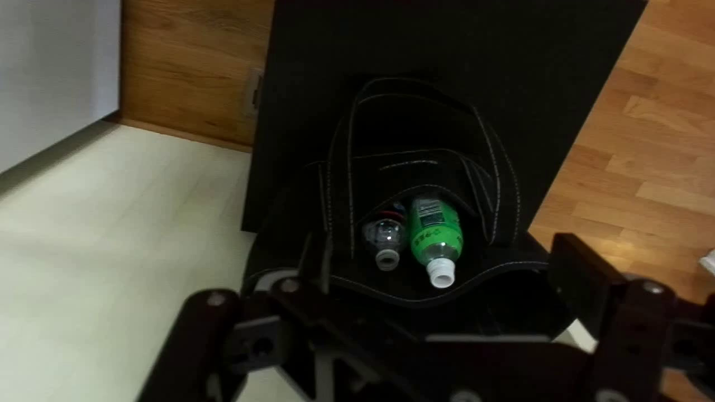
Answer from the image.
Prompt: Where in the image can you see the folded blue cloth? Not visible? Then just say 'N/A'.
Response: N/A

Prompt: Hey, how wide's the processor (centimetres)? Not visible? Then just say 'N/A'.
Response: N/A

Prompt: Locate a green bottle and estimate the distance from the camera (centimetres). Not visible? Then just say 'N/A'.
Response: [437, 234], 48.6 cm

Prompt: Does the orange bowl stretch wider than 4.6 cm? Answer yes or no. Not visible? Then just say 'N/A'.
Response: N/A

